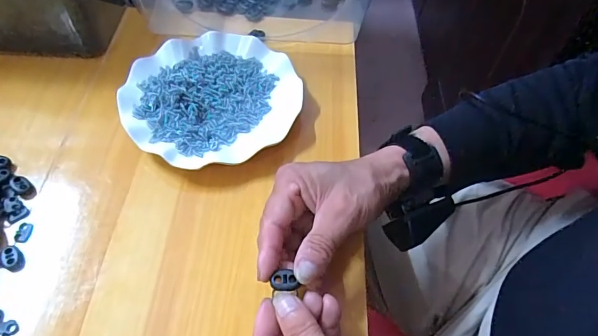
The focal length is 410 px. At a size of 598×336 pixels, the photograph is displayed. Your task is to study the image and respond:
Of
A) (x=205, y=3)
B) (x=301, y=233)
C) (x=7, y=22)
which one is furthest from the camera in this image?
(x=205, y=3)

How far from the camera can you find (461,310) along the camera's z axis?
0.415 meters

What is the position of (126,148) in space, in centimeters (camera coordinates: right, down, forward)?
(-16.9, -2.0, 39.8)

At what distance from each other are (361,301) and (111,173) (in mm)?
259

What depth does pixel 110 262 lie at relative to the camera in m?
0.343

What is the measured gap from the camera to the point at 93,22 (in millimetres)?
455

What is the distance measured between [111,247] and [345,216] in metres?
0.207

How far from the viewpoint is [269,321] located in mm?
274

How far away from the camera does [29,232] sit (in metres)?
0.350

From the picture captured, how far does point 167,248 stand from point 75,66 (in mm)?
270

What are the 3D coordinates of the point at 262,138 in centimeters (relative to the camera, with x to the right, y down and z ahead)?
(-3.6, -2.9, 40.1)

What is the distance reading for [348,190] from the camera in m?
0.297

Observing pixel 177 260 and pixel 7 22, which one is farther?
pixel 7 22

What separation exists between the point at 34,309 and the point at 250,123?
24.5 cm

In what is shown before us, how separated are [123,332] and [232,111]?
9.01 inches

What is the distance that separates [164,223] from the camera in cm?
36.4

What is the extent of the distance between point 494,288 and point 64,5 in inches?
20.66

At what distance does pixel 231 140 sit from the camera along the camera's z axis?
16.09 inches

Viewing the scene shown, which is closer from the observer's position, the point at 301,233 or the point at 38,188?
the point at 301,233

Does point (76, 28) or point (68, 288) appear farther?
point (76, 28)

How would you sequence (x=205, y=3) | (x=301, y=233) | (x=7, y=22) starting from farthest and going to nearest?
(x=205, y=3), (x=7, y=22), (x=301, y=233)

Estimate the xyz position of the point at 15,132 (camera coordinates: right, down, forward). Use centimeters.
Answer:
(-28.7, -3.6, 41.0)

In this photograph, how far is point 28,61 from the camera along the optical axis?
469 millimetres
